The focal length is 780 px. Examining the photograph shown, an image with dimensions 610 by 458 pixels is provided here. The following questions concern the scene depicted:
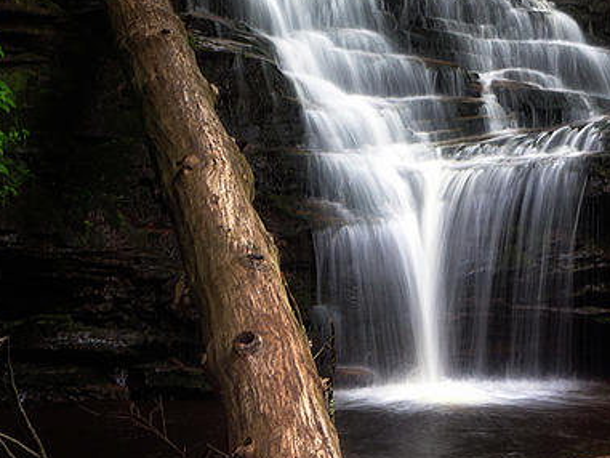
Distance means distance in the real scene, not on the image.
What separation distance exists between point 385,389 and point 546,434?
2130 millimetres

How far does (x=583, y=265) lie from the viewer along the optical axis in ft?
23.8

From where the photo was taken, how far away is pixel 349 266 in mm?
7363

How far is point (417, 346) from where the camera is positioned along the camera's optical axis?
24.4 ft

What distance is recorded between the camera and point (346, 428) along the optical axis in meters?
5.55

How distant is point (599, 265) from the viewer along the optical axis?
23.7ft

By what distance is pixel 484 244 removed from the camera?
7.53m

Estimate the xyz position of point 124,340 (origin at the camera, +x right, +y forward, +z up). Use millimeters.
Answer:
(-1443, 6797, -907)

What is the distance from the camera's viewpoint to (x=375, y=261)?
7.46 m

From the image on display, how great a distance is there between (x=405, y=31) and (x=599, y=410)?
6405mm

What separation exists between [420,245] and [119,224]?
281 cm

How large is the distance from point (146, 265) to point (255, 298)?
3.62 meters

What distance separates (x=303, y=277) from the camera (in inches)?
282

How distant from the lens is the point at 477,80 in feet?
33.0

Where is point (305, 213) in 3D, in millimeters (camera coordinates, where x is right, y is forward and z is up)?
(25, 7333, 143)

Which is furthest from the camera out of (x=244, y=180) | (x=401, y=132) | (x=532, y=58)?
(x=532, y=58)

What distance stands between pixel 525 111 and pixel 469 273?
314cm

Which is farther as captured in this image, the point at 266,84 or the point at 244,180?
the point at 266,84

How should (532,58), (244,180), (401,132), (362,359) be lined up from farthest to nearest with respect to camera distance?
(532,58), (401,132), (362,359), (244,180)

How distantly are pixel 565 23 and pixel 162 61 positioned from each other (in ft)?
27.0

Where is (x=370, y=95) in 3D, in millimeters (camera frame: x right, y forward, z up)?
(827, 9587, 1644)

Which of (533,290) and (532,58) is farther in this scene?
(532,58)

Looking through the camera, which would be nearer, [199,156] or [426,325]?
[199,156]
